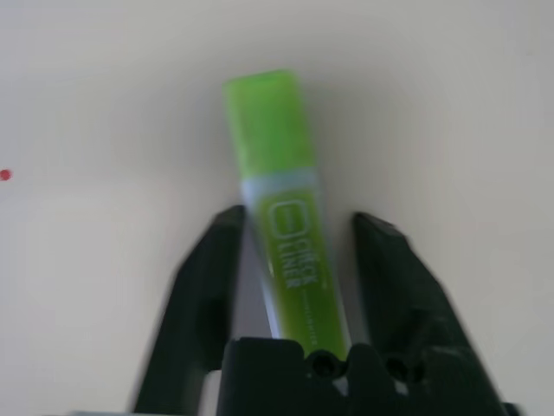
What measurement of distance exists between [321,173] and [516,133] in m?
0.062

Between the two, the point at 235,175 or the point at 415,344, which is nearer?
the point at 415,344

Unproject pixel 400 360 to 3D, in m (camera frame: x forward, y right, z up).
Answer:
(0.063, 0.023, -0.028)

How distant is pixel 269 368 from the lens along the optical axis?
59mm

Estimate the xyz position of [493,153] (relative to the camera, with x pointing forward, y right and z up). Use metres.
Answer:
(0.107, 0.069, 0.017)

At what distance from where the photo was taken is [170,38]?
113mm

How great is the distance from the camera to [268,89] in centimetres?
9.3

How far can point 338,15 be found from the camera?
0.363 feet

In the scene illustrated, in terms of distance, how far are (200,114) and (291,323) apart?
7.1cm

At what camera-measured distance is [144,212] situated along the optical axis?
11.1 centimetres

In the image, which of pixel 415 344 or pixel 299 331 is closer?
pixel 415 344

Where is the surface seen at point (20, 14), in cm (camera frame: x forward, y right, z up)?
(11.5, -8.6, 6.6)

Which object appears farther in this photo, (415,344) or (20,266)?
(20,266)

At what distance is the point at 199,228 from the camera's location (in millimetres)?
110

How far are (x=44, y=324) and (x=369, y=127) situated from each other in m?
0.122

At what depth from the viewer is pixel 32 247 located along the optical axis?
0.362 ft

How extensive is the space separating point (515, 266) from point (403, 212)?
0.038 metres

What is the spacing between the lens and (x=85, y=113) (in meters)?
0.113

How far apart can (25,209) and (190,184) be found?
0.055 m

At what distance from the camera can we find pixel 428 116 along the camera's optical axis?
108 millimetres

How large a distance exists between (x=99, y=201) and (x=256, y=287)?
0.058 meters
